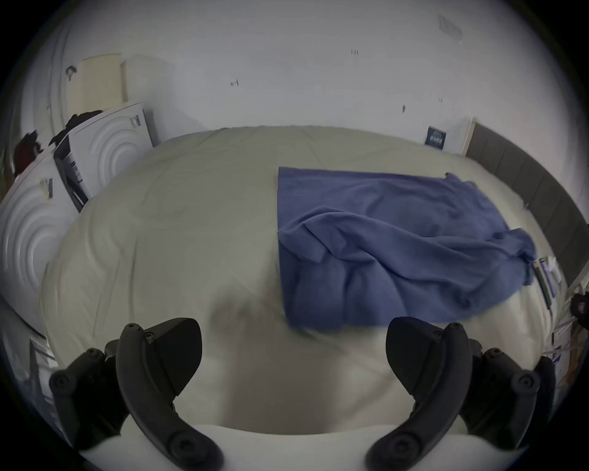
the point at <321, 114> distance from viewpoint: 80.1 cm
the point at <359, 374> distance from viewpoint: 10.2 cm
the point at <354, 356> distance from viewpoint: 11.4 cm
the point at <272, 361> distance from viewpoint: 11.4 cm
